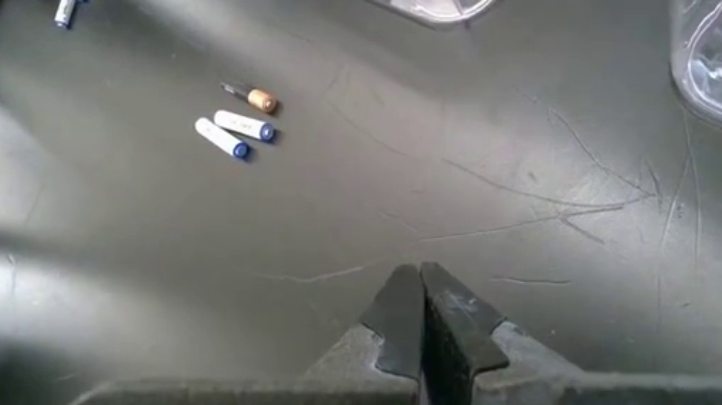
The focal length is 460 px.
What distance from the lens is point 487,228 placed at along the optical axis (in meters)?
0.205

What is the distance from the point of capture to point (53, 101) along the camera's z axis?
409 mm

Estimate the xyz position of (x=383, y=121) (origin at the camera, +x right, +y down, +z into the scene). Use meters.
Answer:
(0.012, -0.043, 0.244)

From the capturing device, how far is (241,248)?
0.876 ft

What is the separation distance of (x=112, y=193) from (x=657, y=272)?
33.9cm

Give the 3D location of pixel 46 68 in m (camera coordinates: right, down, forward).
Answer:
(-0.295, -0.125, 0.431)

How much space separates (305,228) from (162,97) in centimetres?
17.1

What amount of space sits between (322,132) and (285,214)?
2.00 inches

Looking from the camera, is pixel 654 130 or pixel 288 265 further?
pixel 288 265

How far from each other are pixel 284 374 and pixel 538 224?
144mm

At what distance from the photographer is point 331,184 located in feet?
0.818

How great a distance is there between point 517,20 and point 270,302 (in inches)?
7.55

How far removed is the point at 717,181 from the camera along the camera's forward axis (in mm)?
169

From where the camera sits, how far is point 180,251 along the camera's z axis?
289 millimetres

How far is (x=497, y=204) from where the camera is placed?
8.07 inches

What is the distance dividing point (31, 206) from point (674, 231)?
0.448m

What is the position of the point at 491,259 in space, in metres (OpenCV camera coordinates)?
(0.057, 0.025, 0.200)

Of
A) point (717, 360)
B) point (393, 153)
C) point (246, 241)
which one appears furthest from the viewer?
point (246, 241)

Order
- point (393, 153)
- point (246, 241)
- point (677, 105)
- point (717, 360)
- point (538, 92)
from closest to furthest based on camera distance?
point (717, 360), point (677, 105), point (538, 92), point (393, 153), point (246, 241)

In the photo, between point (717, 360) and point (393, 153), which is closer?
point (717, 360)

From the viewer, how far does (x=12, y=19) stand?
1.620 feet

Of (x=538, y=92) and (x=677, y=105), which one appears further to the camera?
(x=538, y=92)

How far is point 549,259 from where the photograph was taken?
18.9 cm
